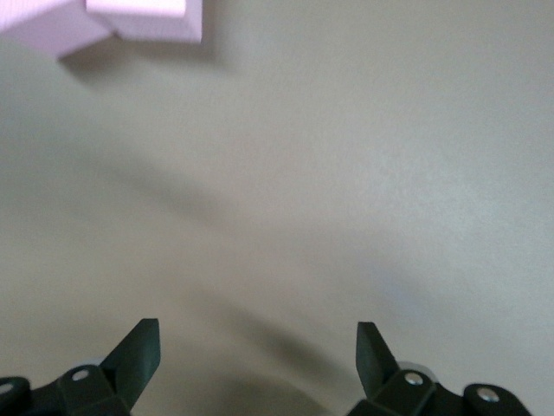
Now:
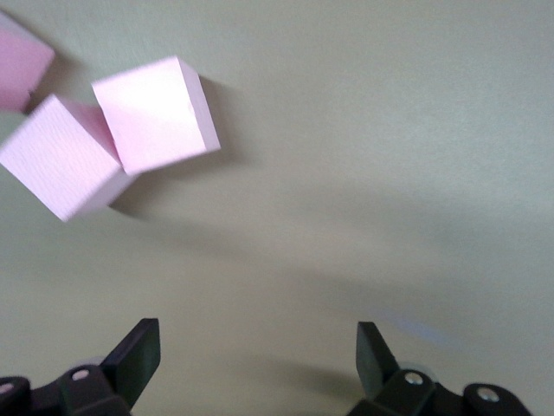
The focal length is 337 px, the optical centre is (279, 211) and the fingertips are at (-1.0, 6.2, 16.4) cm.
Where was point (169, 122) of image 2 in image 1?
out of view
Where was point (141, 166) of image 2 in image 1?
[107, 7]
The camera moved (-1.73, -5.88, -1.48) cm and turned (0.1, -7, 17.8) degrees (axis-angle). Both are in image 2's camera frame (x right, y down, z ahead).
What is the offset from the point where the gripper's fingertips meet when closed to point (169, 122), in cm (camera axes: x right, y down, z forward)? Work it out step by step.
In image 1: out of view, so can't triangulate
Depth by eye ~ 22.4 cm
Right of the camera = (x - centre x) * depth / focal length = (169 - 279) * 22.4 / 337 = -7.3 cm
Down from the camera = (y - centre y) * depth / focal length = (122 - 211) * 22.4 / 337 = -5.9 cm
From the fingertips = (right, down, depth) - fingertips = (-7.3, -5.9, 22.4) - (-1.0, 6.2, 16.4) = (-6.3, -12.1, 6.0) cm
Between the fingers? no
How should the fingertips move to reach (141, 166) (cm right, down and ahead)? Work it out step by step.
In image 1: (107, 7)
Lens distortion: small
Without the rotation = (107, 7) rotated by (-0.1, 7, -17.8) degrees = (106, 73)
Shift in y = 73 - 166 = -93 px
Pixels from centre = 73 - 211 = -138 px
Depth = (focal length * move down - pixels from centre * move ahead) / shift = (337 * (-5.88) - (-138) * (-1.48)) / (-93) = (-1981.56 - 204.24) / (-93) = -2185.8 / (-93) = 23.5 cm
Right of the camera = (x - centre x) * depth / focal length = (141 - 279) * 23.5 / 337 = -9.6 cm
Down from the camera = (y - centre y) * depth / focal length = (166 - 211) * 23.5 / 337 = -3.1 cm
From the fingertips = (right, down, depth) - fingertips = (-9.6, -3.1, 23.5) - (-1.0, 6.2, 16.4) = (-8.6, -9.3, 7.1) cm
Between the fingers? no
